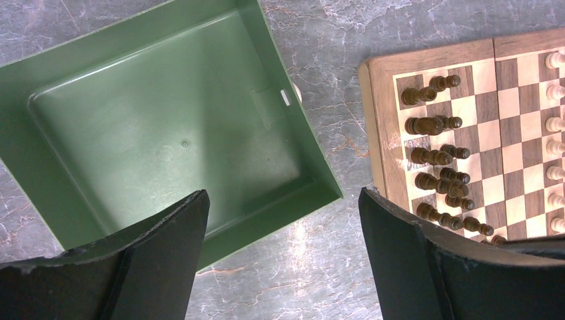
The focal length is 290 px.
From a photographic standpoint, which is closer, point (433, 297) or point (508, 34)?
point (433, 297)

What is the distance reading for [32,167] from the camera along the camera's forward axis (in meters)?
0.20

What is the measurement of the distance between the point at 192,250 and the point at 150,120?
6.60 inches

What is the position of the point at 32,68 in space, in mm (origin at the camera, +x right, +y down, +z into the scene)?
(-174, -63, 194)

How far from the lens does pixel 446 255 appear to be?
0.07 metres

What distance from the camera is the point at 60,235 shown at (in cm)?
19.4

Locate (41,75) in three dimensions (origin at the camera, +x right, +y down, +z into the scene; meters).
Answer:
(-0.180, -0.063, 0.209)

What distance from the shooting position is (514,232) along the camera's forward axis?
1.080ft

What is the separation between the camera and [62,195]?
219mm

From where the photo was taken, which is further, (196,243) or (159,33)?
(159,33)

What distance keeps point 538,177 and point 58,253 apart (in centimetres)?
49.9

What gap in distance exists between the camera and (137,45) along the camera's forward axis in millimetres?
236

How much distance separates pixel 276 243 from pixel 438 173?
0.18 meters

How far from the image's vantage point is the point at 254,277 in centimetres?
28.9

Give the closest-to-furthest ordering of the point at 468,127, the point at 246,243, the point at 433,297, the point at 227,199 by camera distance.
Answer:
the point at 433,297 < the point at 246,243 < the point at 227,199 < the point at 468,127

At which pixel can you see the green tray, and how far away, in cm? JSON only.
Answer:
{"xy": [166, 133], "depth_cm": 25.5}

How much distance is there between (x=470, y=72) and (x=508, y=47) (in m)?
0.05

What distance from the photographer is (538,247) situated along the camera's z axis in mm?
210
